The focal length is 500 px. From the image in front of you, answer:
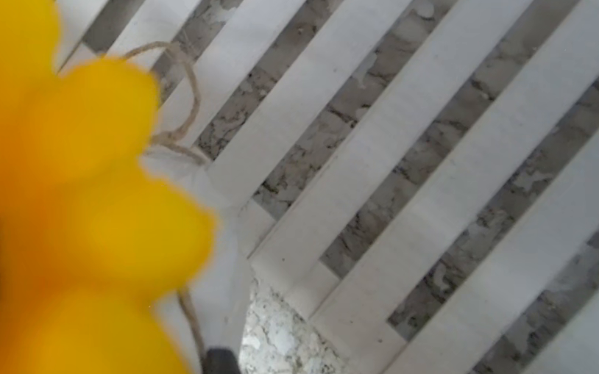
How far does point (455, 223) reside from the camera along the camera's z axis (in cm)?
20.5

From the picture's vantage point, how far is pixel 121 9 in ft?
0.657

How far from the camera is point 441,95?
0.658ft

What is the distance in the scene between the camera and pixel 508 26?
198 millimetres

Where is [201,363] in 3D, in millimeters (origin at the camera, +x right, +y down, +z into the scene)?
(-19, 30, 95)

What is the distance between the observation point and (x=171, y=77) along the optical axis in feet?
0.669

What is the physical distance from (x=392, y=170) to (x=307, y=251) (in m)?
0.043

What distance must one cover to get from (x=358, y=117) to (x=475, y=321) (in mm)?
79

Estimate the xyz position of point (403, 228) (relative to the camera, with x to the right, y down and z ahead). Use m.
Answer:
(0.035, 0.012, 0.205)

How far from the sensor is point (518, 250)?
0.207m

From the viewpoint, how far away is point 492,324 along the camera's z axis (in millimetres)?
210

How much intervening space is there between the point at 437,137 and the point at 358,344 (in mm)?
80

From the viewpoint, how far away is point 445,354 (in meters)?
0.211

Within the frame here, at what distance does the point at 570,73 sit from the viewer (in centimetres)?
20.1

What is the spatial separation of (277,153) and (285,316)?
6.5 centimetres

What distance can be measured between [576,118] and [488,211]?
0.144ft

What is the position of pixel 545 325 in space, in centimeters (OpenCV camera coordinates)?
(8.5, 4.5, 22.4)

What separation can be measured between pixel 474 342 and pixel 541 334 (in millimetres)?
30
